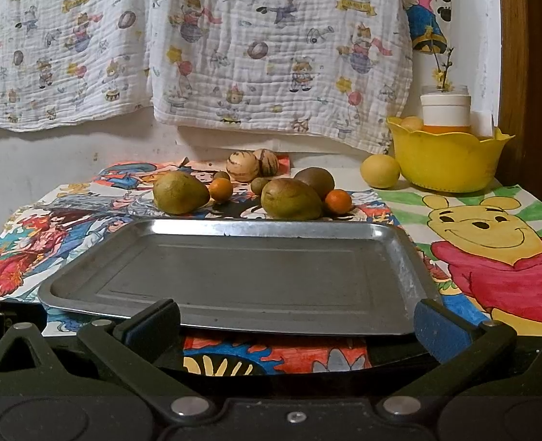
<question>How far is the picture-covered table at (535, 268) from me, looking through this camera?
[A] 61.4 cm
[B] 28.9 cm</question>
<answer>B</answer>
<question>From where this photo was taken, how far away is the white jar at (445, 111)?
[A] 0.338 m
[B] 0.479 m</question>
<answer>B</answer>
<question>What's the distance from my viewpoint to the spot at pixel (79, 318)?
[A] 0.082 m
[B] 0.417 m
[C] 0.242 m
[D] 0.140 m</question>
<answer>C</answer>
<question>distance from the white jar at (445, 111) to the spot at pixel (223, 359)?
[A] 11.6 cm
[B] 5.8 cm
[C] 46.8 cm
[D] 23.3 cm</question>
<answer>C</answer>
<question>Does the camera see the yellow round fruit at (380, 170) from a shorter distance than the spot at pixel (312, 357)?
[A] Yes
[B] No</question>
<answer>B</answer>
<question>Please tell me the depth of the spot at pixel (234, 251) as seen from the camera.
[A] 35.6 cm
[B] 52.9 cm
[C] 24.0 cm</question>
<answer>A</answer>
